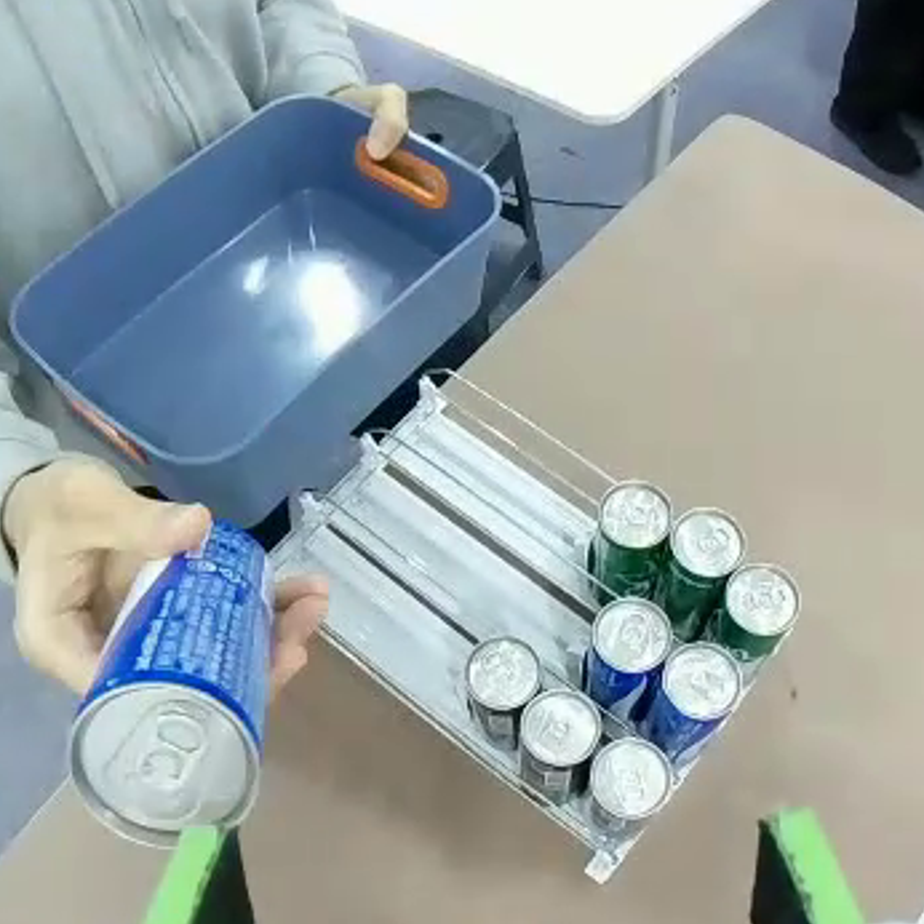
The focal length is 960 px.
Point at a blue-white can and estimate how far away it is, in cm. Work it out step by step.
Pixel: (698, 690)
Edge pixels: (658, 684), (725, 718)
Size in pixels = √((725 - 658)² + (718 - 684)²) = 75 px
Actual size ≈ 4.8 cm
Depth = focal length · actual size / size in pixels = 960 · 4.8 / 75 = 61.4 cm
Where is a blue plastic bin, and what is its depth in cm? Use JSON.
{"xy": [252, 303], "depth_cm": 67.4}
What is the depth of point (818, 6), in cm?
258.2
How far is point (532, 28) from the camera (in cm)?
112.3
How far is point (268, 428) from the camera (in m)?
0.55
